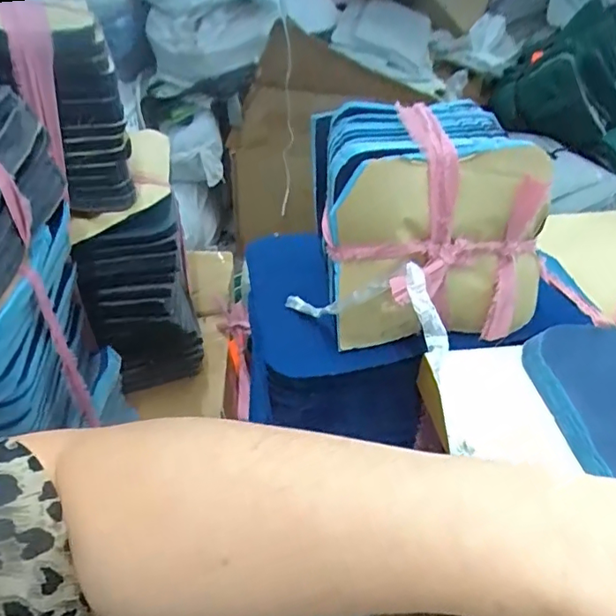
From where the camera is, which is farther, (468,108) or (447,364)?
(468,108)

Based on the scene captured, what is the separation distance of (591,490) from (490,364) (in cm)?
31.9

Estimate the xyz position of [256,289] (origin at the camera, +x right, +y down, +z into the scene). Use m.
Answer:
(-0.052, -0.018, 0.544)

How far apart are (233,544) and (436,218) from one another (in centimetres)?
30.0

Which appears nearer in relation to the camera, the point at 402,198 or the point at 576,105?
the point at 402,198

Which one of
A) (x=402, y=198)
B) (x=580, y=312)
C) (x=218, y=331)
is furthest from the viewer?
(x=218, y=331)

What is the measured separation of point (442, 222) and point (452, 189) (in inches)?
1.03

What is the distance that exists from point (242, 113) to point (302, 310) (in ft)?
3.273

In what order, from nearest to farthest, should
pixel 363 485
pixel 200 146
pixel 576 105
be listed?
pixel 363 485 → pixel 200 146 → pixel 576 105

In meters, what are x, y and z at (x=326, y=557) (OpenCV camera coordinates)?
(0.006, 0.082, 0.178)

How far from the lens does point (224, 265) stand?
955mm

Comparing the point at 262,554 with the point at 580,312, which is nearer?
the point at 262,554

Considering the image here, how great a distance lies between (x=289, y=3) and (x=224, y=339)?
2.513ft

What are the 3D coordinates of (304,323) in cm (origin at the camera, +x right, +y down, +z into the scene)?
(-0.4, 1.4, 50.5)

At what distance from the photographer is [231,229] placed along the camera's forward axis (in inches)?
77.53

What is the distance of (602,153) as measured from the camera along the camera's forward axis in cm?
177.2

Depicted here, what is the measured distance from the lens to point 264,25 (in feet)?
4.242

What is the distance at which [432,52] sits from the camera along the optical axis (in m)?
1.671

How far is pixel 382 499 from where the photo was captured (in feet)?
0.572

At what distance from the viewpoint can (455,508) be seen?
16.4 centimetres

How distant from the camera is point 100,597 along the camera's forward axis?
216 millimetres

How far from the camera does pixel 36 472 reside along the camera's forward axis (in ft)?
0.724

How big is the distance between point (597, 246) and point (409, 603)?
1.923 feet
